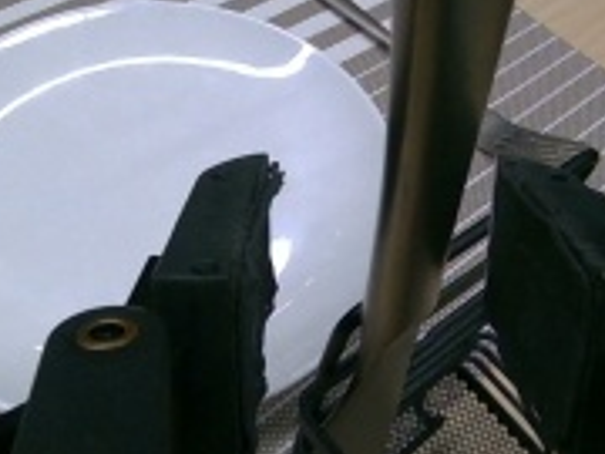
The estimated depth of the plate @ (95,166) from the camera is 29.9 centimetres.
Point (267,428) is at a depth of 25.1 centimetres.
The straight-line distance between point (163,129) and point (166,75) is 3.1 centimetres.
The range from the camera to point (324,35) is 35.9 centimetres.
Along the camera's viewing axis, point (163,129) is 31.2 centimetres out.
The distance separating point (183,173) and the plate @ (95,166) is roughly 3.6 centimetres.
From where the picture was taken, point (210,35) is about 33.4 centimetres away.
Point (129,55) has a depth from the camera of 33.0 centimetres.
